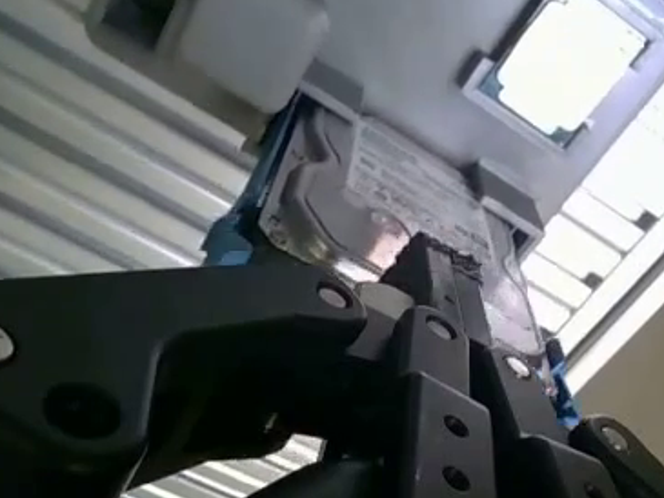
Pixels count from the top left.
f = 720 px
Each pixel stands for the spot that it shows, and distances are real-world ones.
Point 355,35 and point 579,240 sit about 0.146 m from each other.
Point 33,122 and point 543,355 sit about 0.253 m from each other.
Point 157,211 and point 628,139 sit about 0.224 m from each other.
From where the picture was taken, point 543,355 is about 0.203 m away.
The depth of point 628,139 is 0.320 m.
